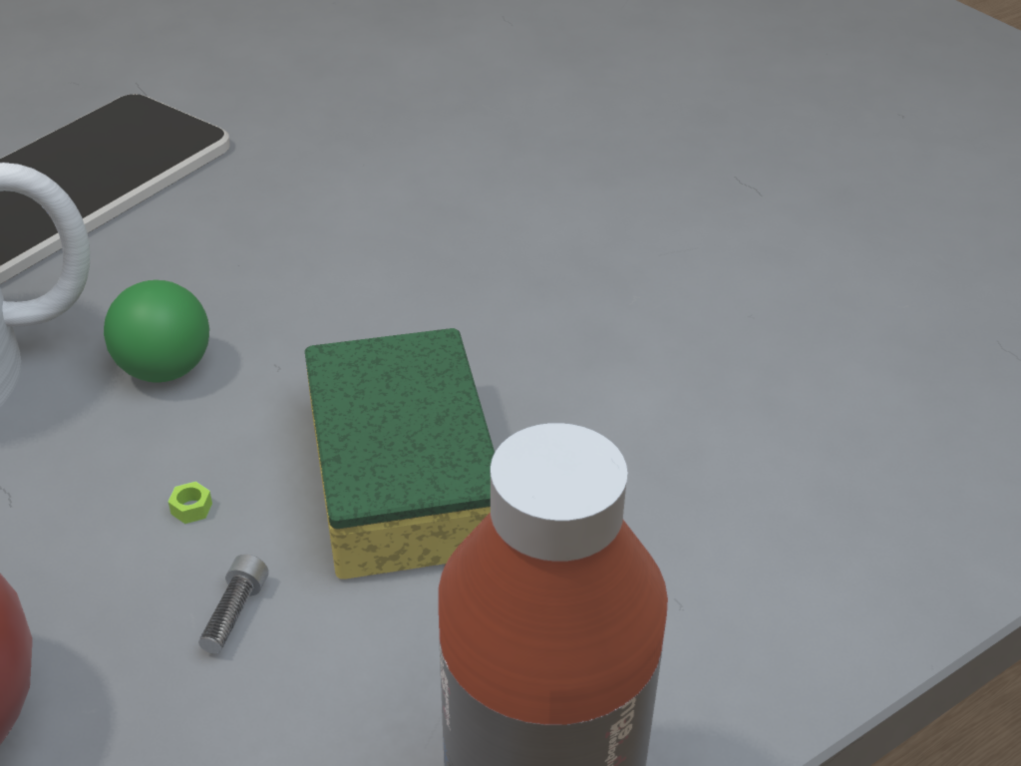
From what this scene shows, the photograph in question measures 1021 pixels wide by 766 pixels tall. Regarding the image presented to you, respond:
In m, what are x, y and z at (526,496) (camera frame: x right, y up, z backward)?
(0.004, -0.024, -0.279)

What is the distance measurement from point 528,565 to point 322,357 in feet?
0.688

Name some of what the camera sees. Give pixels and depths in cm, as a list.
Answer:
- nut (186, 496): 46.3 cm
- ball (157, 330): 48.7 cm

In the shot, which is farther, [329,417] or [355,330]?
[355,330]

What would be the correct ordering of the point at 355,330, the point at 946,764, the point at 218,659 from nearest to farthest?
the point at 218,659 → the point at 355,330 → the point at 946,764

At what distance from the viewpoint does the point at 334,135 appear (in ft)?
2.158

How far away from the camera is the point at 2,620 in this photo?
1.178 feet

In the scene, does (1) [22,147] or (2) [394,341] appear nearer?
(2) [394,341]

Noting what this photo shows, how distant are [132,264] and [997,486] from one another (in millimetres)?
369

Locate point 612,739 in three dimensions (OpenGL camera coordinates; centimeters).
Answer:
(2.4, -8.5, -31.2)

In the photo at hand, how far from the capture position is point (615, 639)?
0.962 feet

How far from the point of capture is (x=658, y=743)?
392mm

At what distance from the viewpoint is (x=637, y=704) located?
0.310 m

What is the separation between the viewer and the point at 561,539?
27.8 centimetres

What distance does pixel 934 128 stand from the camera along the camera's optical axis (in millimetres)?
670

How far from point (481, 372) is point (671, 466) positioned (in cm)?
8.8

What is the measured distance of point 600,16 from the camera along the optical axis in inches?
30.02

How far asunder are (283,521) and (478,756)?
16.2 cm
